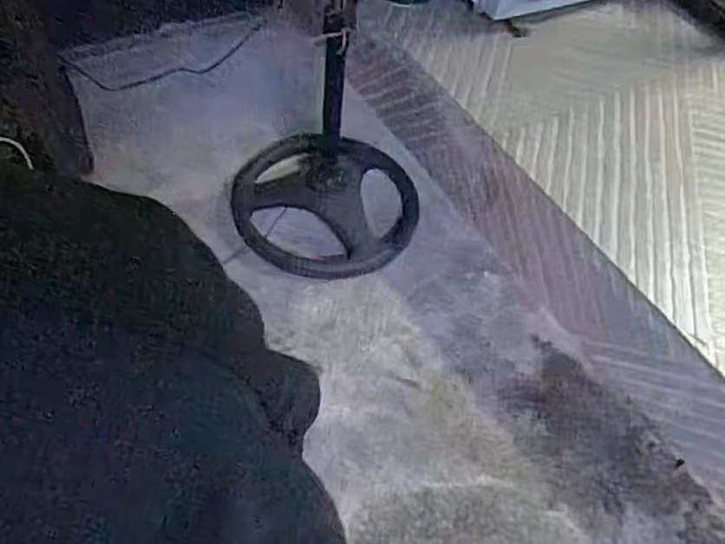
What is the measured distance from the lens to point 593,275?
1.27 metres

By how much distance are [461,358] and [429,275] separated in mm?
198

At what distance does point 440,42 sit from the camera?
1633 mm

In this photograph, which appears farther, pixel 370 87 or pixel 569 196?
pixel 370 87

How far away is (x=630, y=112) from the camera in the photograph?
142.9 cm

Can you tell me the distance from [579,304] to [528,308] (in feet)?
0.38

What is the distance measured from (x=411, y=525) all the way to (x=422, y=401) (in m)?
0.23

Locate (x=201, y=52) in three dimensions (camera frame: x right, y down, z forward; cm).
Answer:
(-35.9, -49.0, 151.5)

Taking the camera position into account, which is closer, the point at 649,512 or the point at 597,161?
the point at 649,512

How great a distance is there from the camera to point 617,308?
49.14 inches

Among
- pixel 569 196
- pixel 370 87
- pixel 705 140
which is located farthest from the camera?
pixel 370 87

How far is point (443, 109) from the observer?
4.970ft

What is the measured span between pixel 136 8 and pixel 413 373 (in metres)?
0.98

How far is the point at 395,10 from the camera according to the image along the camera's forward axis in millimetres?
1707

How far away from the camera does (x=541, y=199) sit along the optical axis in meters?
1.32

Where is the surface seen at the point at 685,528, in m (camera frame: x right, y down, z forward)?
(0.540, 0.430, 1.135)

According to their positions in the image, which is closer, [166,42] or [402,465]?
[402,465]

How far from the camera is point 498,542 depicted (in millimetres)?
1100

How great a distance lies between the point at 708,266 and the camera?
123.1 centimetres

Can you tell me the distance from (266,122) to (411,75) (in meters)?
0.35

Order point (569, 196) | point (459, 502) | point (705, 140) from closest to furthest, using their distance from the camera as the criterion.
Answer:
1. point (459, 502)
2. point (569, 196)
3. point (705, 140)

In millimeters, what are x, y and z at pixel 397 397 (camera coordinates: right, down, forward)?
(65, 232, 1257)

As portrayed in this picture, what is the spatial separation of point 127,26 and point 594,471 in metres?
1.33
